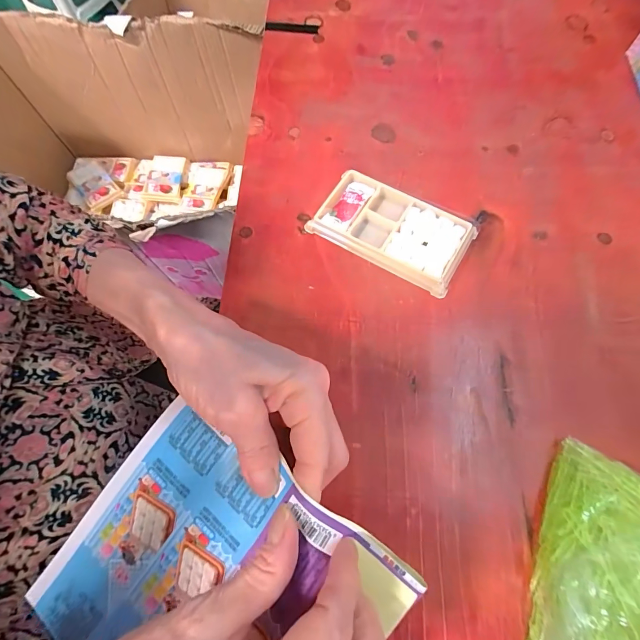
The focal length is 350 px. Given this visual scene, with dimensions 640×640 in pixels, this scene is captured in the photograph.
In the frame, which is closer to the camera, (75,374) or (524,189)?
(75,374)

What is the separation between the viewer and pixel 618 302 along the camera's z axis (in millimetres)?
295

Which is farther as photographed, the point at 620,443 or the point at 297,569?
the point at 620,443

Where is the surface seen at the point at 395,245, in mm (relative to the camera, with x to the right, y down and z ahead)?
(66, -65, 308)

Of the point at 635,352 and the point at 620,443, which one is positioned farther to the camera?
the point at 635,352

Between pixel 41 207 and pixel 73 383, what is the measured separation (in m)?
0.138

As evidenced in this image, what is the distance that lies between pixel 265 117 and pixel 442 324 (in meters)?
0.295

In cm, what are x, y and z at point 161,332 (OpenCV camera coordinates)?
(-7.8, 0.6, 17.2)

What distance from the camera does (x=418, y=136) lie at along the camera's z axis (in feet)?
1.228

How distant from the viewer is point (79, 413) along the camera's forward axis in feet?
0.921

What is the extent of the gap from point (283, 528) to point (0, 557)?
0.218 metres

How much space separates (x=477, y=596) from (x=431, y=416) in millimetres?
112

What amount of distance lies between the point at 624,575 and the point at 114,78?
0.964 metres

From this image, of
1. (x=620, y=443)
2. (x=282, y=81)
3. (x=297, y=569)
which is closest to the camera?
(x=297, y=569)

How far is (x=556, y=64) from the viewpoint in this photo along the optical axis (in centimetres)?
40.9

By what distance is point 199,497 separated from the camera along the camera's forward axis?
0.198 m

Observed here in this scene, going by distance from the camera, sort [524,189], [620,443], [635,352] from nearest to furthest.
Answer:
[620,443]
[635,352]
[524,189]

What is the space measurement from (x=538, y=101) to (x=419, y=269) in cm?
27.0

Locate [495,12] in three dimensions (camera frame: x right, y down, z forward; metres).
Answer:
(0.230, -0.403, 0.459)

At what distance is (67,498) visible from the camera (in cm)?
25.8

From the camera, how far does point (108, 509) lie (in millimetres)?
210

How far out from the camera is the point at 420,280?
30.2 centimetres

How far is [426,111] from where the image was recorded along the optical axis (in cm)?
39.1
